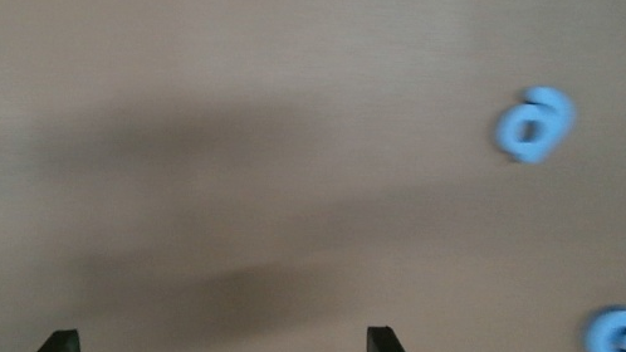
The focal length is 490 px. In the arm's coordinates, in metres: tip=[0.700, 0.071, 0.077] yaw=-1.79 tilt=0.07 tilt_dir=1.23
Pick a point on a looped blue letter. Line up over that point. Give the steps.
Looped blue letter: at (532, 127)
Going straight down, the gripper lands at: (244, 258)
Error right in the image ≈ 0.138 m
Error up in the image ≈ 0.066 m
Image right, in the arm's axes = (cos(yaw), sin(yaw)) = (cos(-1.79), sin(-1.79)) = (-0.217, -0.976)
Image up, in the arm's axes = (-sin(yaw), cos(yaw)) = (0.976, -0.217)
Move = error right * image right + error up * image up = 0.138 * (-0.217, -0.976) + 0.066 * (0.976, -0.217) = (0.034, -0.149) m
New position = tip + move = (0.700, 0.071) + (0.034, -0.149) = (0.734, -0.078) m
Length of the move = sqrt(0.034^2 + (-0.149)^2) = 0.153 m
Lined up before moving (within 0.02 m)? 0.153 >= 0.02, so no
